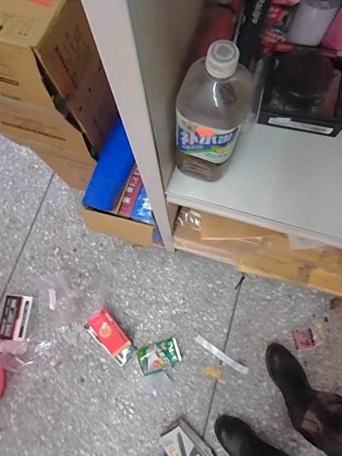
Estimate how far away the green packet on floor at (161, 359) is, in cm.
99.7
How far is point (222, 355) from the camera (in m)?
1.00
